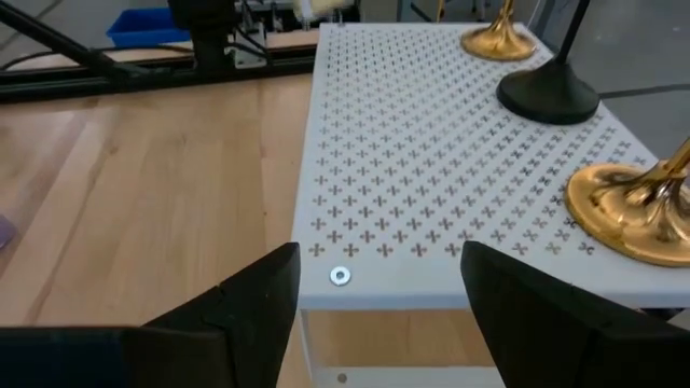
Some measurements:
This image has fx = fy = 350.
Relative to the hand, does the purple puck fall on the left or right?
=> left
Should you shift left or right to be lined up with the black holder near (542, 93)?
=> right
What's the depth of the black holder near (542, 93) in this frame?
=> ~23.8cm
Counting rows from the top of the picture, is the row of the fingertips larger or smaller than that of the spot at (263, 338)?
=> smaller
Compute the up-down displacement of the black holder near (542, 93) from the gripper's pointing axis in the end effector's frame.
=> 3.8cm up
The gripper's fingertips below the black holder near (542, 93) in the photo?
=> yes
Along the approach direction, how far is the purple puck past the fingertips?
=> ~20.7cm
